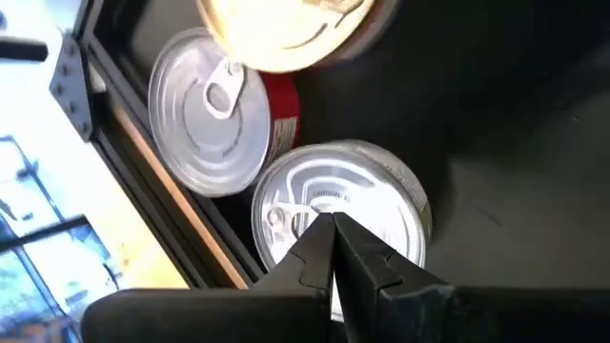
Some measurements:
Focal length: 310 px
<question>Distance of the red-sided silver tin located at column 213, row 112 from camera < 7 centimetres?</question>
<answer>No</answer>
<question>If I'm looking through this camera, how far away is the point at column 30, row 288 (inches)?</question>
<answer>~82.0 inches</answer>
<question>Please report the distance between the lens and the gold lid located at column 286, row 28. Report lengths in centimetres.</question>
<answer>~11.4 centimetres</answer>
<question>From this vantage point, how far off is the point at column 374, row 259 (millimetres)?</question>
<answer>~70 millimetres</answer>
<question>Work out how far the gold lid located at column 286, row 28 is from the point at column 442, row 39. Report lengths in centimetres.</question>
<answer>~6.7 centimetres</answer>
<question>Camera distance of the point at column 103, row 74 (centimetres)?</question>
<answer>~21.8 centimetres</answer>
